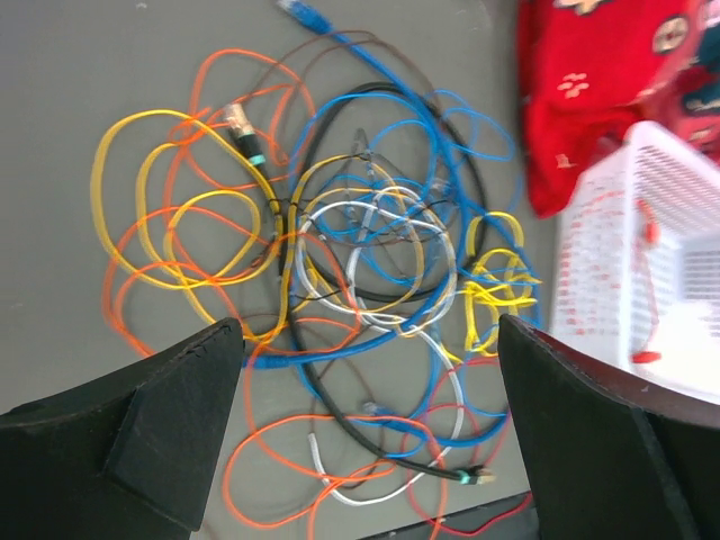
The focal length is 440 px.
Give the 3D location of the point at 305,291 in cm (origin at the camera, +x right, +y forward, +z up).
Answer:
(-4.5, 33.1, -1.6)

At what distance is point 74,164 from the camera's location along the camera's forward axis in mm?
261

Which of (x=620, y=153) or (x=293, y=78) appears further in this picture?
(x=620, y=153)

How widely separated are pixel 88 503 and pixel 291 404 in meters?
0.258

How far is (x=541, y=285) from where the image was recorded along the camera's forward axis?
0.478 meters

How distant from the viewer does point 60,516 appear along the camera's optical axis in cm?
6.6

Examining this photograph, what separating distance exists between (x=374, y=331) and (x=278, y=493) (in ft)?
0.454

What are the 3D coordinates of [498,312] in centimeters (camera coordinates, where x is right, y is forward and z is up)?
(13.3, 43.9, -4.1)

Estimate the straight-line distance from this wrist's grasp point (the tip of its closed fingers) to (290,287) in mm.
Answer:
183

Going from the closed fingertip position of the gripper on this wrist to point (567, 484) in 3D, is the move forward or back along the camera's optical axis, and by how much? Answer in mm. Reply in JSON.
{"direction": "back", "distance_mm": 53}

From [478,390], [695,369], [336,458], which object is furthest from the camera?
[695,369]

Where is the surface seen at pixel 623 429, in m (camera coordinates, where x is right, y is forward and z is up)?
(0.044, 0.074, -0.027)

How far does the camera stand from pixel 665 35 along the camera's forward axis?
1.416ft

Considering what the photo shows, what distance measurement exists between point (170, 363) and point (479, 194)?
384mm

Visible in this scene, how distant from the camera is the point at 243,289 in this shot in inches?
12.11

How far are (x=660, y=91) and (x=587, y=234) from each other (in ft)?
0.722

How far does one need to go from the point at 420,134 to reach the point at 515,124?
0.140 m

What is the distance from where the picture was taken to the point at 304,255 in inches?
12.95

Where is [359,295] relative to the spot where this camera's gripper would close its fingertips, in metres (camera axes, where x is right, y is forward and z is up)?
(-0.006, 0.204, 0.000)

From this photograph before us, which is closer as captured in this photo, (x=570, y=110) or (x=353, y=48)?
(x=353, y=48)

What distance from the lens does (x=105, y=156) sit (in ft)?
0.883

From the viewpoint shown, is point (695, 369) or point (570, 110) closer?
point (570, 110)

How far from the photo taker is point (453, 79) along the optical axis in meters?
0.434

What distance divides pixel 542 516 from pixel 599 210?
0.396m

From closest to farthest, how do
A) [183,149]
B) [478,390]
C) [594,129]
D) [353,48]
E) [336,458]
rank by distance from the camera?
[183,149]
[336,458]
[353,48]
[478,390]
[594,129]

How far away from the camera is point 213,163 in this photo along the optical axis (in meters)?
0.304

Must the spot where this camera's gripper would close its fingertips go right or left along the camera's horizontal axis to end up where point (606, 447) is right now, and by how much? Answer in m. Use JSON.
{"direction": "right", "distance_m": 0.043}
